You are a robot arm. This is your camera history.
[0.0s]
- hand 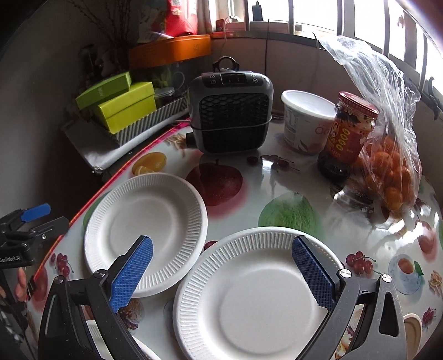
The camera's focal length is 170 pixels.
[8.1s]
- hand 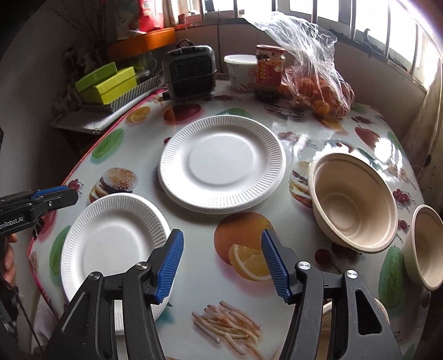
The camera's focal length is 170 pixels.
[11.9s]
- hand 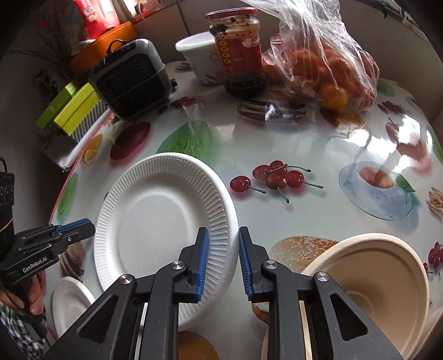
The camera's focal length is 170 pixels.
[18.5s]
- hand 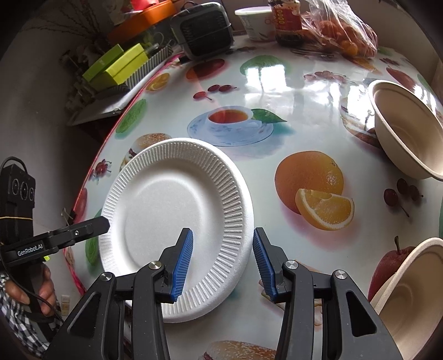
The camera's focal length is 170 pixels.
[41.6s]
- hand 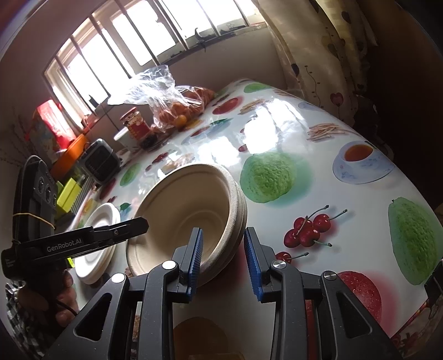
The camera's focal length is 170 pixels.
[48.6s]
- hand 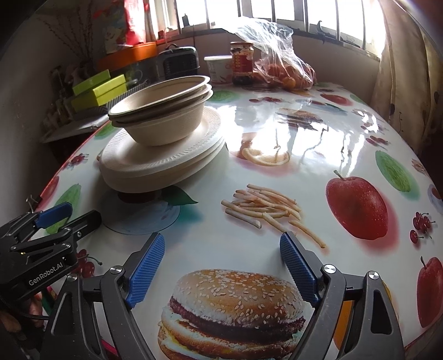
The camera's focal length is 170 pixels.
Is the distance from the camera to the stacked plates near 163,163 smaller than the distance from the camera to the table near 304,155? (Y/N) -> Y.
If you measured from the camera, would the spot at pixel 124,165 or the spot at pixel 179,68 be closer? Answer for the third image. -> spot at pixel 124,165
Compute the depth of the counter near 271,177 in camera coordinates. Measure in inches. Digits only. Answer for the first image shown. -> 9.7
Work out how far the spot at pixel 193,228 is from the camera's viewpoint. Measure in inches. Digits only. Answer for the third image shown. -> 5.4
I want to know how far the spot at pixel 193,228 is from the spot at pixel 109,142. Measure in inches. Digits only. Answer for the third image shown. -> 9.9
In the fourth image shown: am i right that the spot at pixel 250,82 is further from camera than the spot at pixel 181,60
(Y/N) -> N.
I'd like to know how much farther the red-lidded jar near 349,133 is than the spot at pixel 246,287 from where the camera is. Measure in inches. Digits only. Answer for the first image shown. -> 1.1
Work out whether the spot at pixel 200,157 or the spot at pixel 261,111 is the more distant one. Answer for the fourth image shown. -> spot at pixel 261,111
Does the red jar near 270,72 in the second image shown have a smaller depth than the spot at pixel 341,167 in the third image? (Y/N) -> N.
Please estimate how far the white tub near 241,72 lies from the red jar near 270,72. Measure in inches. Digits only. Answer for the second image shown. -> 3.4
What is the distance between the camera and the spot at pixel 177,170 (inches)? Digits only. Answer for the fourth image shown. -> 6.4
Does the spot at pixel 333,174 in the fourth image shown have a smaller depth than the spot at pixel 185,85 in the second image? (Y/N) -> Y.
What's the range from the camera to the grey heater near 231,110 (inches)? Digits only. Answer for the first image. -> 8.2
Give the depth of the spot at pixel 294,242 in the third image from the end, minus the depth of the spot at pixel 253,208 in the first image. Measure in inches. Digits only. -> -3.6
